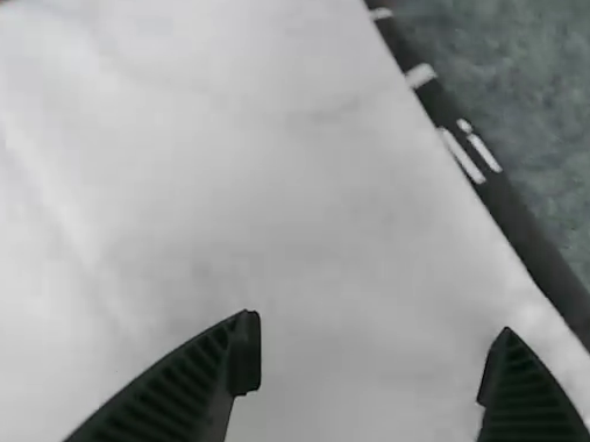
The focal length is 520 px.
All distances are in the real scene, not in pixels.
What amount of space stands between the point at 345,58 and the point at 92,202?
0.10 m

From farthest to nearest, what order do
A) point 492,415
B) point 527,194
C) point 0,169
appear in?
point 527,194, point 0,169, point 492,415

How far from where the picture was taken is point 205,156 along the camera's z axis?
186mm

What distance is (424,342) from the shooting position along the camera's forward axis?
180mm

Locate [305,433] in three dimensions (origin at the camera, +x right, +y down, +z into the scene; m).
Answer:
(0.003, 0.070, 0.171)

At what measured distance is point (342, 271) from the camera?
0.18 meters

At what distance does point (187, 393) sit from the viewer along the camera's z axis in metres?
0.10

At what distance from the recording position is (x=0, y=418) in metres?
0.16

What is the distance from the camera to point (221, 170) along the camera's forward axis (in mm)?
186

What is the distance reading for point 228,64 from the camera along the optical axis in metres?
0.19

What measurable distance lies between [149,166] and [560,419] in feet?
0.47

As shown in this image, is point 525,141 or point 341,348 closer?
point 341,348

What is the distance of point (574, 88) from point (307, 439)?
0.553 ft

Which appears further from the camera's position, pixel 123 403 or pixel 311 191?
pixel 311 191

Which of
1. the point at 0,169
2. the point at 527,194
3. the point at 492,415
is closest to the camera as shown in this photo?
the point at 492,415

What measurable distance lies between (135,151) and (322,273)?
7.7 centimetres

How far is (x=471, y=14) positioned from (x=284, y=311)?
135mm

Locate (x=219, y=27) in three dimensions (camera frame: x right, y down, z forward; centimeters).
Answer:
(-2.7, -6.9, 19.0)

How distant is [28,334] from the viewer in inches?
6.71

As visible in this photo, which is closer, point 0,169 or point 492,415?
point 492,415

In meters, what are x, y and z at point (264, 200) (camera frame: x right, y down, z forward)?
(-0.011, -0.007, 0.187)

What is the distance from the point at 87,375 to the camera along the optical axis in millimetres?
169

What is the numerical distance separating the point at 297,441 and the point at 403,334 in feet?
0.17
